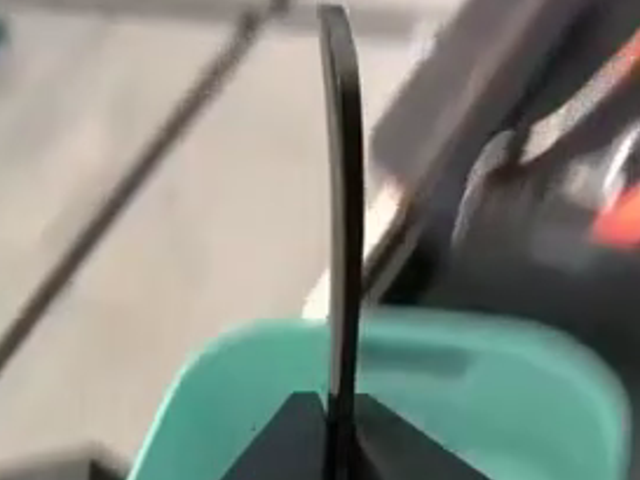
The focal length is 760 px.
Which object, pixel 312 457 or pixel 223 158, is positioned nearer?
pixel 312 457

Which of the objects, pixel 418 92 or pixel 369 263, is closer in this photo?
pixel 418 92

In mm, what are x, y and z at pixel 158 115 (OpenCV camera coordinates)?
(-442, -335, 2059)

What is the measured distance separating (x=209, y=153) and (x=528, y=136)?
5.205 ft

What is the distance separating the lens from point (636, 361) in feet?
0.955

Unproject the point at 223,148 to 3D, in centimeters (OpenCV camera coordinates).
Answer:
(-24.1, -22.3, 188.0)

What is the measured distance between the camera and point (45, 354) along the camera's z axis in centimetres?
168.3

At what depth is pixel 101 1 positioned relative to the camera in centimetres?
260.0

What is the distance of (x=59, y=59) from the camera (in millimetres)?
2466

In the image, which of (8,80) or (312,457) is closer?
(312,457)

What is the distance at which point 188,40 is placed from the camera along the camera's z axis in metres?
2.229

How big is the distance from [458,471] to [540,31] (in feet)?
1.090

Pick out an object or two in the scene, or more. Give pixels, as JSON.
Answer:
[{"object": "dark fork", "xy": [341, 221]}]

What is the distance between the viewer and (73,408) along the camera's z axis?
5.103ft

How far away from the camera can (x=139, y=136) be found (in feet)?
6.698

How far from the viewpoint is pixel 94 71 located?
2.336m

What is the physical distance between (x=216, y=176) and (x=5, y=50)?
1.320 m

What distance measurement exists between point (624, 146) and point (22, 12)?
2897 millimetres
